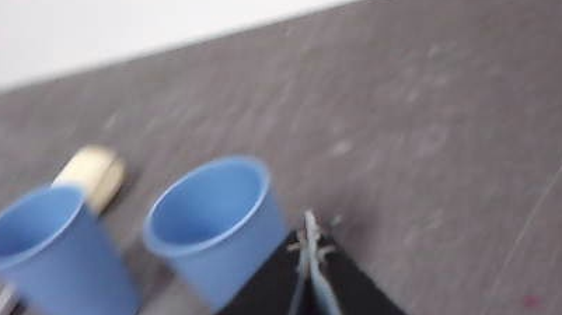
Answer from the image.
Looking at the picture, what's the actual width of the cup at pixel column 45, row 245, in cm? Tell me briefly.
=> Edge to edge, the cup at pixel column 45, row 245 spans 7.3 cm.
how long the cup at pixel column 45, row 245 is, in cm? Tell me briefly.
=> Taking its longest dimension, the cup at pixel column 45, row 245 measures about 12.3 cm.
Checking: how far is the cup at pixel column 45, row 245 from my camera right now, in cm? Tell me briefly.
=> The z-distance from the camera to the cup at pixel column 45, row 245 is 41.6 cm.
